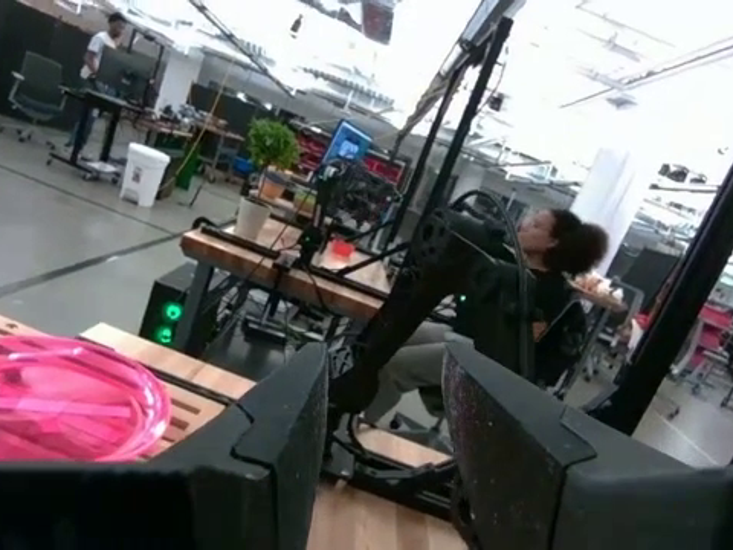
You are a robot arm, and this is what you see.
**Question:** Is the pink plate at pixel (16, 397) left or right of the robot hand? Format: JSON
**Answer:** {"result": "left"}

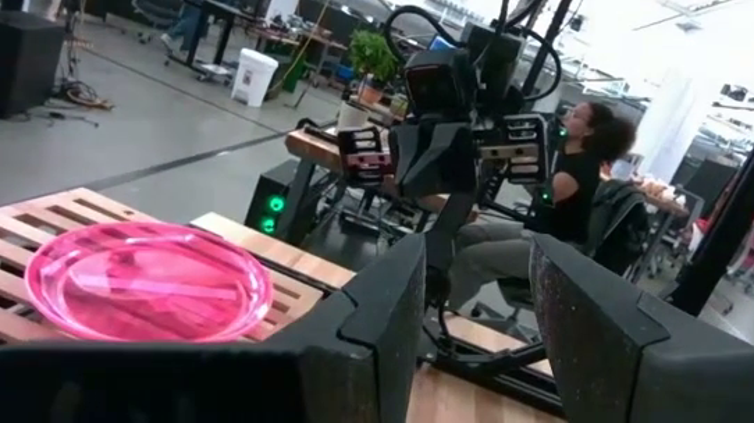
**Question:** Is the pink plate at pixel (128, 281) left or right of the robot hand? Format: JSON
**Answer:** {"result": "left"}

